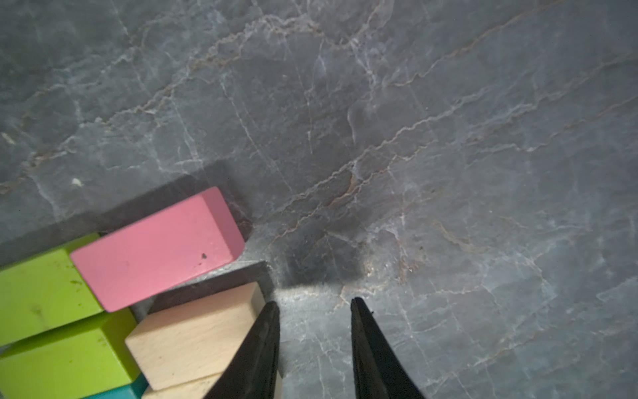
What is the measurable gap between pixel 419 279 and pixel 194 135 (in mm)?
120

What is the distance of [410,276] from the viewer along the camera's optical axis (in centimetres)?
10.9

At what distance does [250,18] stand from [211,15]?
0.01m

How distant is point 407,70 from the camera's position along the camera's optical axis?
0.09 m

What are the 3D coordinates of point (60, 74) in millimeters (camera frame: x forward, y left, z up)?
(88, 100, 43)

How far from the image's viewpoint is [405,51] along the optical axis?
8.8 centimetres

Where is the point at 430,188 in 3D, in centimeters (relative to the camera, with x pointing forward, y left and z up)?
(9.9, -5.2, 0.2)

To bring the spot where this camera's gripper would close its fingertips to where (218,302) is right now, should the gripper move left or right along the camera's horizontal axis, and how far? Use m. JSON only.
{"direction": "left", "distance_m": 0.044}

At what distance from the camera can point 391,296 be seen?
0.11 meters

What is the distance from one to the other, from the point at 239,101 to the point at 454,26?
0.289ft

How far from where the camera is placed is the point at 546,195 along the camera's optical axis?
0.330ft

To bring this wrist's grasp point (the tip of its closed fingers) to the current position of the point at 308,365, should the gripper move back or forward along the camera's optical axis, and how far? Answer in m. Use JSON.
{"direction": "forward", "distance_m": 0.024}

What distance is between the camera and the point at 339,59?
3.46 inches

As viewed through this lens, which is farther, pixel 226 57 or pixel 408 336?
pixel 408 336

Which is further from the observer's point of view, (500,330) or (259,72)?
(500,330)

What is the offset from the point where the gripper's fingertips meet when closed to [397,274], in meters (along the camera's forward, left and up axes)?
(0.013, -0.040, 0.014)

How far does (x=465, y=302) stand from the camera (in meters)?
0.11

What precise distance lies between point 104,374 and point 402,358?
145mm

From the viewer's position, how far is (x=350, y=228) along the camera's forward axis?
103 millimetres

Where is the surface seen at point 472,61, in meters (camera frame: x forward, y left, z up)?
(0.089, -0.063, 0.049)

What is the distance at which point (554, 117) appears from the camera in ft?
0.31

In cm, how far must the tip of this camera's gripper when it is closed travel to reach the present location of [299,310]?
1.9

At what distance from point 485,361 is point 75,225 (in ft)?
0.70

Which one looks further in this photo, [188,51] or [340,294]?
[340,294]

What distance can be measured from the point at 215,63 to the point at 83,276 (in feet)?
0.32
